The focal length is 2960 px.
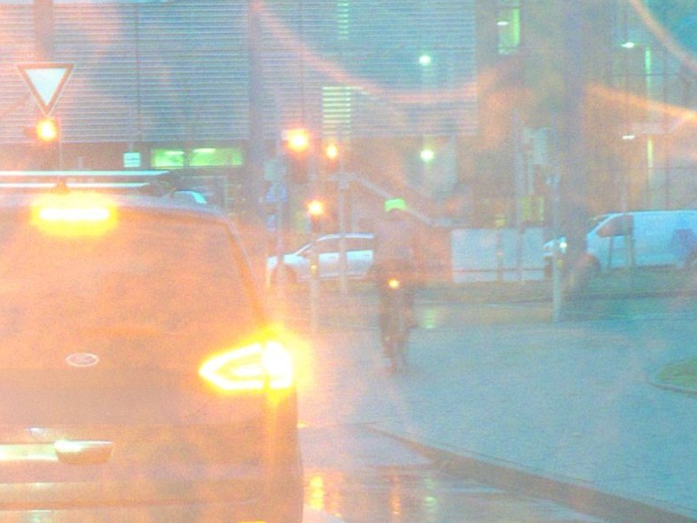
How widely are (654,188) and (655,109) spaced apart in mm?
463

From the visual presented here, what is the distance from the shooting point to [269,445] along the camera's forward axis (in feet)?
35.2

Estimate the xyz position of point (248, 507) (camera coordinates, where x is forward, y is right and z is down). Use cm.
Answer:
(1065, -36, 88)

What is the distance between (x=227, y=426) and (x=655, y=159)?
7.15 metres

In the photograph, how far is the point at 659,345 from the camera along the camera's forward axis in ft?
56.8

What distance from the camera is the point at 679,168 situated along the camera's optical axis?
17491 mm

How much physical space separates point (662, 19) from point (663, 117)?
574 mm

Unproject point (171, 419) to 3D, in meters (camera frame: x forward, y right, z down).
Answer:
(10.62, -0.64, 0.57)

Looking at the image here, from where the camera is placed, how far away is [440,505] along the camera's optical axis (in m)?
10.9

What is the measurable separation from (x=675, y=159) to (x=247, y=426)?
7.12 meters

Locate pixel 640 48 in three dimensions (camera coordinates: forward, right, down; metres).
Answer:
(17.52, 1.72, -1.24)

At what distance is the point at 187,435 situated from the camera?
10.6 m

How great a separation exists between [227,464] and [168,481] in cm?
22

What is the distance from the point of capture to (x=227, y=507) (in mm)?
10634

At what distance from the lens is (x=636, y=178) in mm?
17369

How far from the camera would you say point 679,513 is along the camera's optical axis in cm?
1719

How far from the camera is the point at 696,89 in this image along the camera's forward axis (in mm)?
17341
